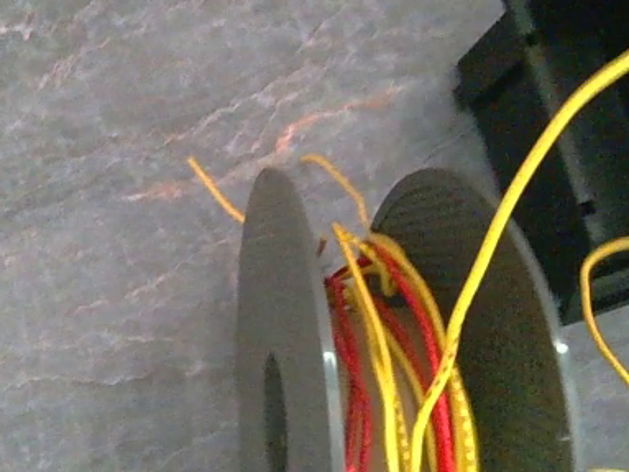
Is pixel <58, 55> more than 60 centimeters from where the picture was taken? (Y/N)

N

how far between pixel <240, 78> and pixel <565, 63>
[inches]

8.2 inches

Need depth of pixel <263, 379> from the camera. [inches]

10.6 inches

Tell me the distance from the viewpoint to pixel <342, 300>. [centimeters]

23.6 centimeters

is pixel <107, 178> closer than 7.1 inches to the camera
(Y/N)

N

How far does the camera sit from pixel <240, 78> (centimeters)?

38.6 centimeters

